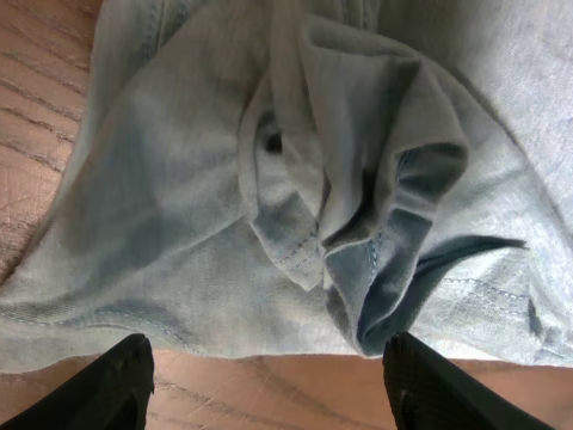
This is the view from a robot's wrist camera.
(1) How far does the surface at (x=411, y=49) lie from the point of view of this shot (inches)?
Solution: From the viewpoint of this photo, the surface at (x=411, y=49) is 3.9 inches away.
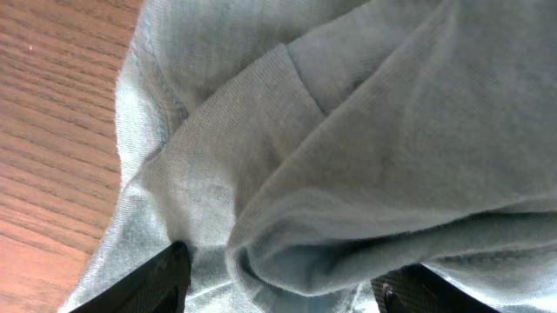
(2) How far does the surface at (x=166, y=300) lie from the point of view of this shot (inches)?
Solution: From the viewpoint of this photo, the surface at (x=166, y=300) is 3.1 inches away.
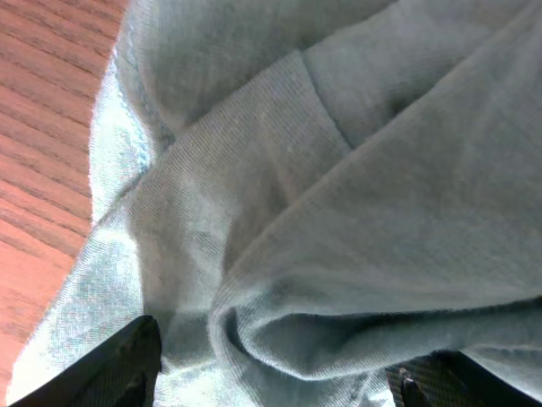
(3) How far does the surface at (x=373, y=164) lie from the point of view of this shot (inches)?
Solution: From the viewpoint of this photo, the surface at (x=373, y=164) is 2.8 inches away.
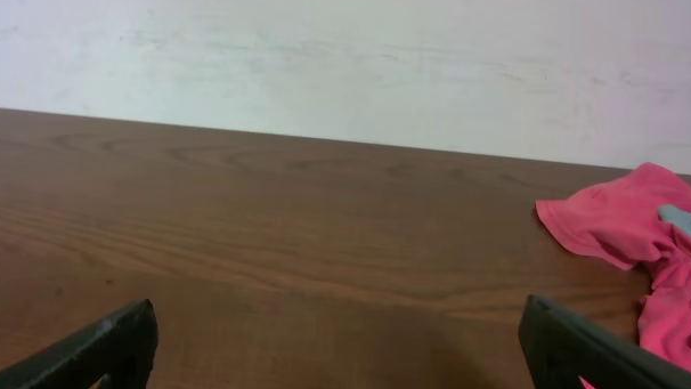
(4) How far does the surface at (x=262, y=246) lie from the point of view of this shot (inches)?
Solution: From the viewpoint of this photo, the surface at (x=262, y=246) is 14.6 inches away.
